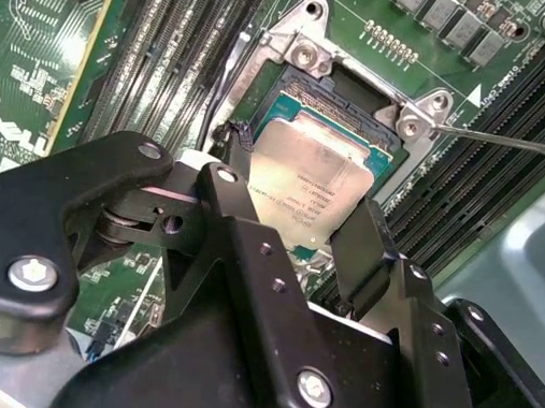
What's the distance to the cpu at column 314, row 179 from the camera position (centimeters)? Approx. 14.9cm.
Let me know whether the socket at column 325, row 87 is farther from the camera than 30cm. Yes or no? No.
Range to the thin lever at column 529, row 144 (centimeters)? Approx. 11.7cm.
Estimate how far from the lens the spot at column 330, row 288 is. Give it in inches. Approx. 7.8in.
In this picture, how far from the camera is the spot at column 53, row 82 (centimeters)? Approx. 15.3cm.
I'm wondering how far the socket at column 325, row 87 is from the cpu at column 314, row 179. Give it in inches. Approx. 1.3in.
